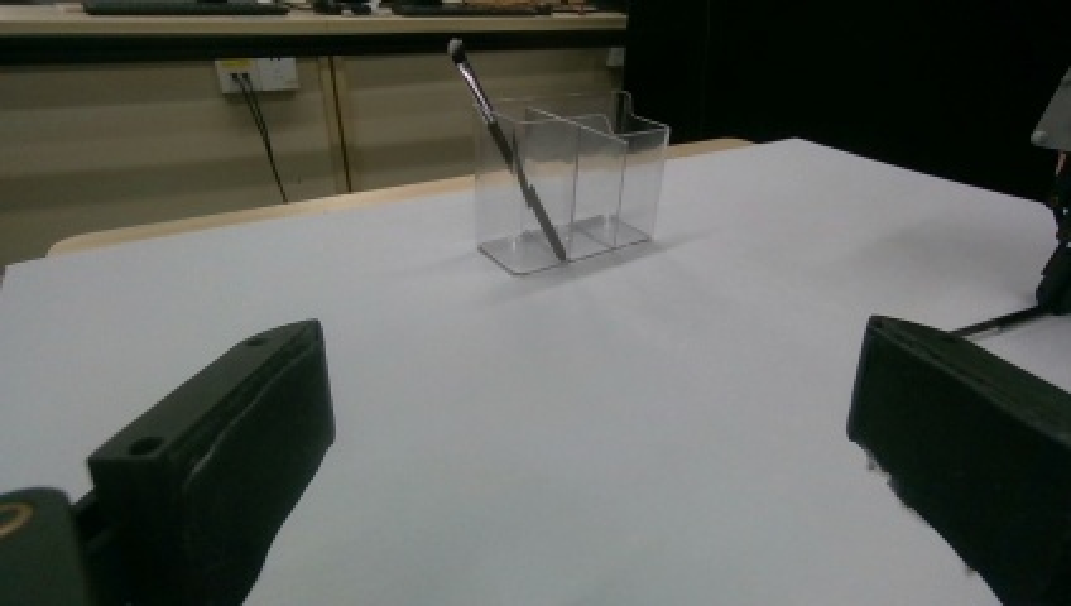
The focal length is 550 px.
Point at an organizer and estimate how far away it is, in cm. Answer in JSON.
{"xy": [589, 147], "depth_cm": 34.4}
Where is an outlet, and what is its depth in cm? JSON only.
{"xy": [269, 71], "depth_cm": 126.4}
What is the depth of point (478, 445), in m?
0.23
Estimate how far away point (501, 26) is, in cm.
149.8
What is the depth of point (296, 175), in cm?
142.6
